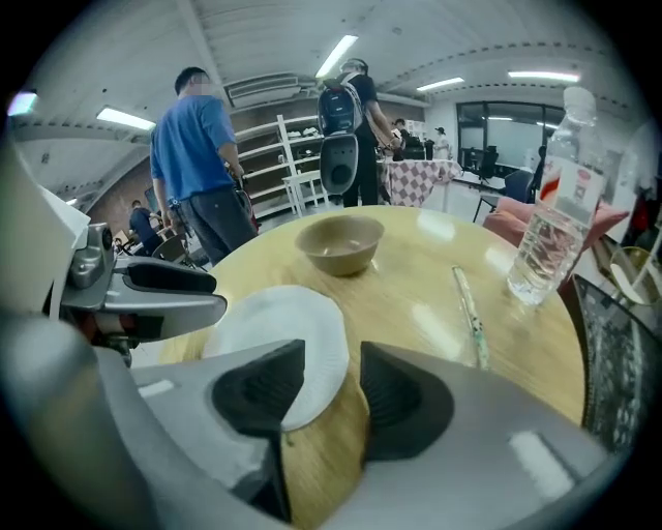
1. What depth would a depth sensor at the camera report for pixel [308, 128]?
about 2.51 m
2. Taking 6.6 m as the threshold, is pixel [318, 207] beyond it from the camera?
no
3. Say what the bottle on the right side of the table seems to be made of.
The bottle seems to be made of clear plastic.
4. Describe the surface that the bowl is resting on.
The bowl is resting on a round, glossy table with a light wood look.
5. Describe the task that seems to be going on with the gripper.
The gripper seems to be positioned to handle tableware on the table, possibly the white plate near its jaws.
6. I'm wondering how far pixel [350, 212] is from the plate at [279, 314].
about 0.33 m
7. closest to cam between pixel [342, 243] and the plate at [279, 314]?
the plate at [279, 314]
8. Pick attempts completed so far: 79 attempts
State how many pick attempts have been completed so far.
So far, 79 pick attempts have been completed.
